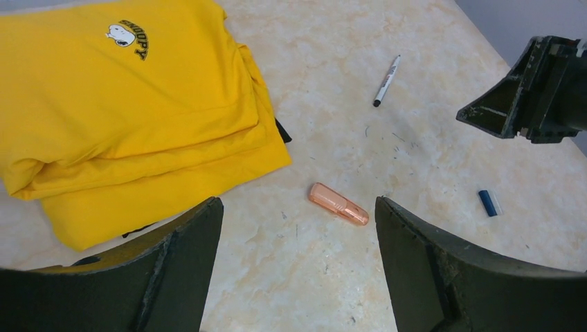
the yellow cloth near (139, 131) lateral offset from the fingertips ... Left by 169 millimeters.
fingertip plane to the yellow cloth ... 150 millimeters.
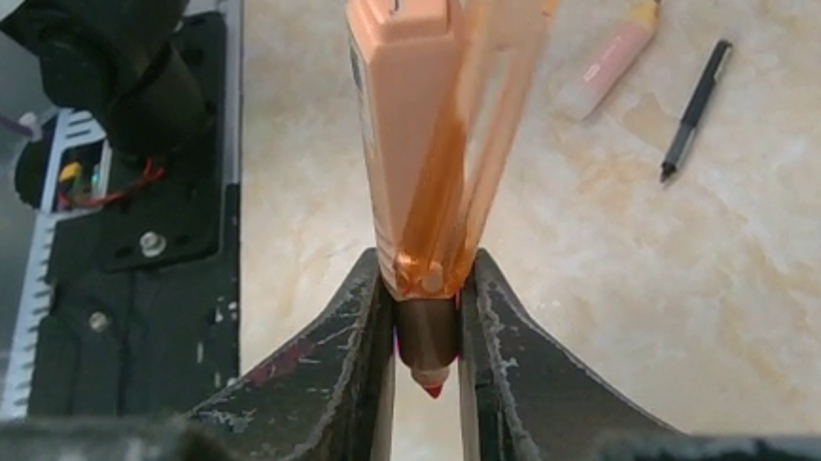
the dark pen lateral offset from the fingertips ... Right by 163 millimeters.
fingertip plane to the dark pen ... 280 millimeters.
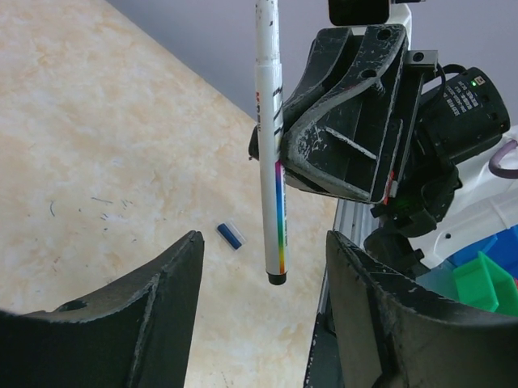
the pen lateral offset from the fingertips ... Right by 2 millimeters.
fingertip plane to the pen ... 31 millimeters.
